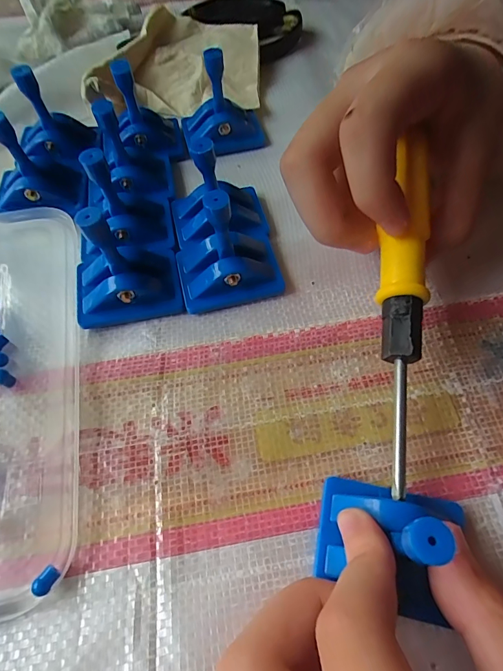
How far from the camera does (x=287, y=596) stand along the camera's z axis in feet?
0.330

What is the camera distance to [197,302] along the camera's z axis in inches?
6.54

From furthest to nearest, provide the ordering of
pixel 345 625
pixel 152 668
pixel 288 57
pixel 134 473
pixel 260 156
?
pixel 288 57 > pixel 260 156 > pixel 134 473 > pixel 152 668 > pixel 345 625

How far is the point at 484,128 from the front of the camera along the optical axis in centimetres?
14.8

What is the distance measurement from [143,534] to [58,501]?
0.106 feet

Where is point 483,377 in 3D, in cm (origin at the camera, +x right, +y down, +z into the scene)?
(9.0, 1.6, 14.9)

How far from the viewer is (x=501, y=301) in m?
0.166

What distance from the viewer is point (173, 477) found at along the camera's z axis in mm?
134

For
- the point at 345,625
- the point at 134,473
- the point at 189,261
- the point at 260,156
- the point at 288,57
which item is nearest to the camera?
the point at 345,625

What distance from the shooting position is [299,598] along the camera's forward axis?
0.100 metres

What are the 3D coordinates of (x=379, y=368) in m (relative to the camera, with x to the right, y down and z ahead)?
(0.051, 0.013, 0.155)

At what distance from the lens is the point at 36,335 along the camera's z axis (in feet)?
0.542

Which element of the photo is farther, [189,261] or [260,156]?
[260,156]

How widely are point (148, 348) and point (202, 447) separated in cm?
4.8

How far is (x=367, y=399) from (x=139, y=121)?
0.189 metres

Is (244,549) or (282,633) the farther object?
(244,549)

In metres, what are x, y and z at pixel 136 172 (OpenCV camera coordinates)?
(-0.058, -0.082, 0.195)

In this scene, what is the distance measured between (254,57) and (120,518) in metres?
0.284

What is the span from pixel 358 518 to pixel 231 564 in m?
0.043

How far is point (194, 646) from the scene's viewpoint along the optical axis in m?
0.110

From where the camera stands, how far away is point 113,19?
0.297 meters

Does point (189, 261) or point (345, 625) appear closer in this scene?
point (345, 625)

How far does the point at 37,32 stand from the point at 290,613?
36.0 cm
